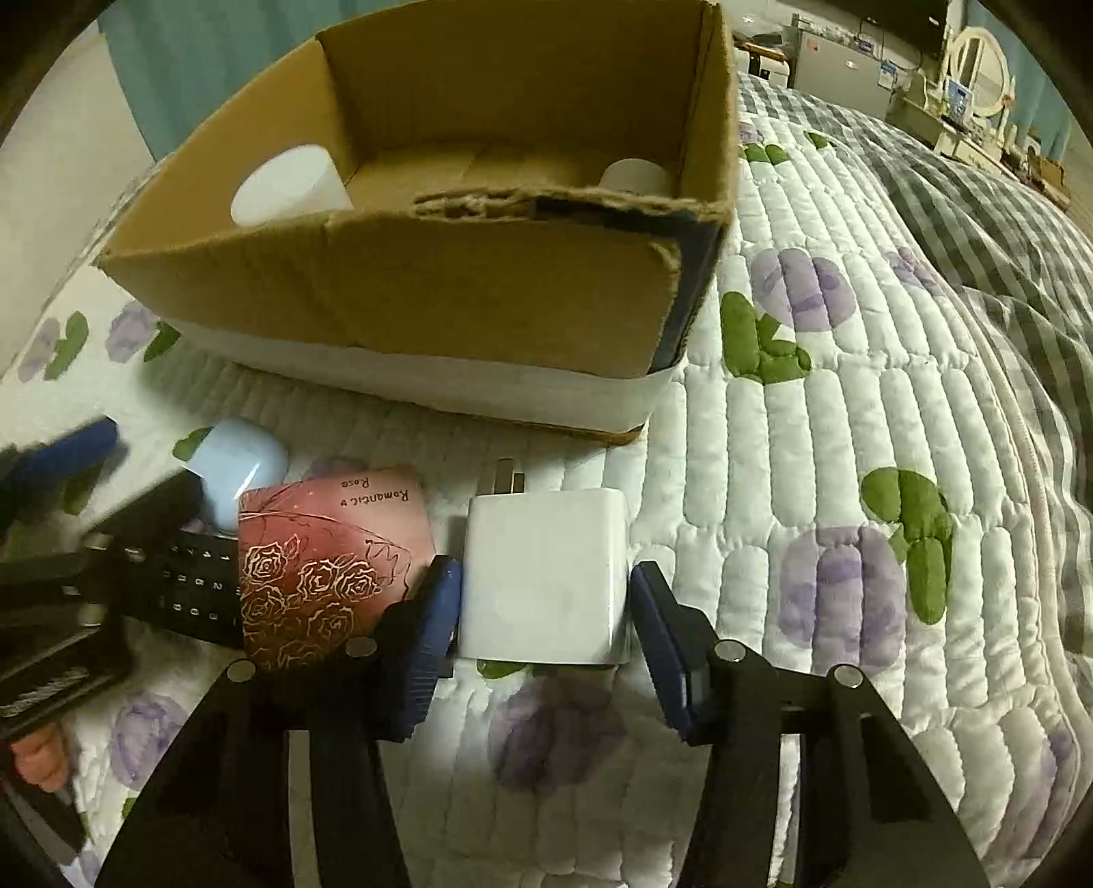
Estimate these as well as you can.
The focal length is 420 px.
In the camera's view, should the gripper head right or left to get from the red card at (321, 560) to the white charger?
right

If this photo were flipped top-to-bottom, would the white charger be to the right or left of the red card at (321, 560)?
right

